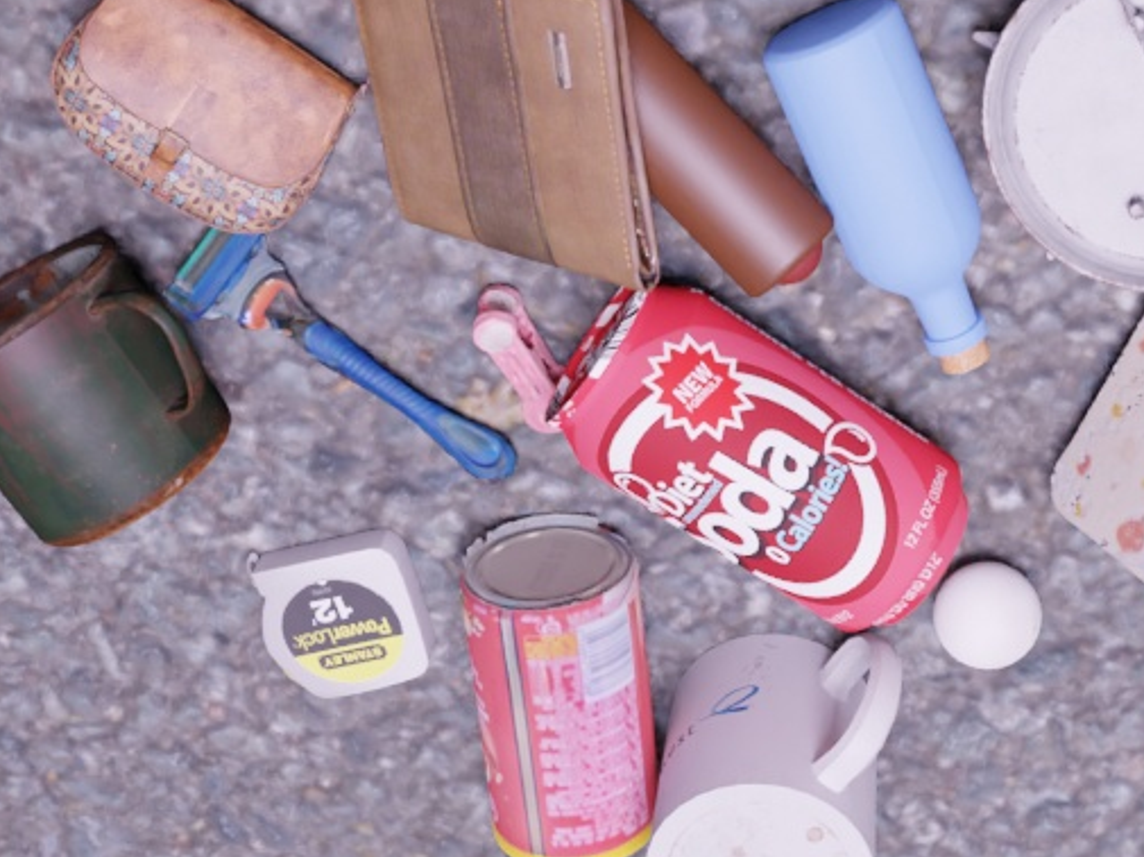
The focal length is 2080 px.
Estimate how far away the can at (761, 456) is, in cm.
73.4
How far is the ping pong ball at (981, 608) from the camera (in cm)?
78.0
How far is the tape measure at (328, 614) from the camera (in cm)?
81.1
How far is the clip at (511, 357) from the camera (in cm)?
75.4
